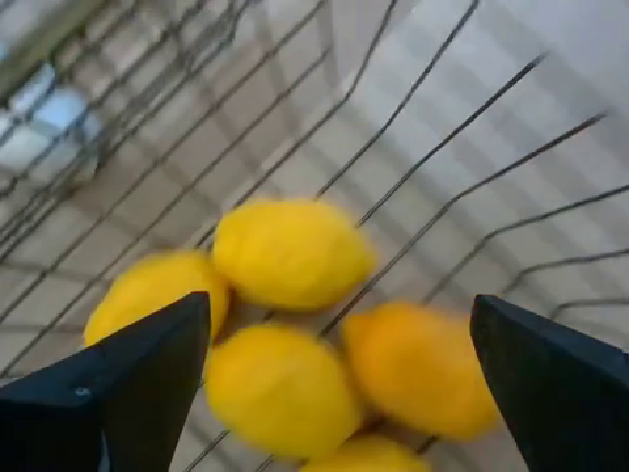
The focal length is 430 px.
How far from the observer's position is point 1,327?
0.679ft

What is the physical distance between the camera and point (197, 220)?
21.5cm

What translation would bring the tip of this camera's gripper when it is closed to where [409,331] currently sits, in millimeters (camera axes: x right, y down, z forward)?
(35, 19, 67)

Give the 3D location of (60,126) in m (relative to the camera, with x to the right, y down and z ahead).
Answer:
(-0.131, -0.057, 0.211)

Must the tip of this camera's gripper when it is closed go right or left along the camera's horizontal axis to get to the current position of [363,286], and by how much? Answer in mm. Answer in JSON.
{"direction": "right", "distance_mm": 21}

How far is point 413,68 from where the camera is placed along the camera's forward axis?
0.23m

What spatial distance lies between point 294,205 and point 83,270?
0.391 ft

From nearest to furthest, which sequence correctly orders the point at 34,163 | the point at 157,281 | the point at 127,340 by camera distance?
the point at 127,340 → the point at 157,281 → the point at 34,163

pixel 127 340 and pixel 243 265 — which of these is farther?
pixel 243 265

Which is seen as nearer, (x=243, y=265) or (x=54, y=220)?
(x=243, y=265)

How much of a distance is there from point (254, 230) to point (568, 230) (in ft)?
0.54

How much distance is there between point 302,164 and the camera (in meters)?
0.22

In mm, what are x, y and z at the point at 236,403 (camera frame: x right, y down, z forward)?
(-31, 67, 166)

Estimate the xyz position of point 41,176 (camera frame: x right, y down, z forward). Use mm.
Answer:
(-140, -31, 209)

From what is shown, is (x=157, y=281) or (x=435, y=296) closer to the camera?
(x=157, y=281)

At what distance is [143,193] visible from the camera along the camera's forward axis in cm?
21.5

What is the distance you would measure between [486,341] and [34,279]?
0.705 feet

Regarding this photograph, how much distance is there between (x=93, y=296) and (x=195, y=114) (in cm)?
10.8

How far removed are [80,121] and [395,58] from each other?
16.8 cm

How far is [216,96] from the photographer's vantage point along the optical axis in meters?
0.22

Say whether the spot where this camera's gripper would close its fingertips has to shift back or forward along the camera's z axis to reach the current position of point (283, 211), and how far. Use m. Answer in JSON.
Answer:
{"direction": "forward", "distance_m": 0.065}

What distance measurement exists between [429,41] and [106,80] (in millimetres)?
171

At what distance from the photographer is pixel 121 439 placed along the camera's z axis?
0.218 ft

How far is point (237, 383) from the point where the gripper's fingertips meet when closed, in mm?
77

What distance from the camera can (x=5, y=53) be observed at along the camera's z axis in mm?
211

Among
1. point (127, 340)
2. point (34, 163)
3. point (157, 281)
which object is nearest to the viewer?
point (127, 340)

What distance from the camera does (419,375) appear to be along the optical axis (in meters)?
0.17
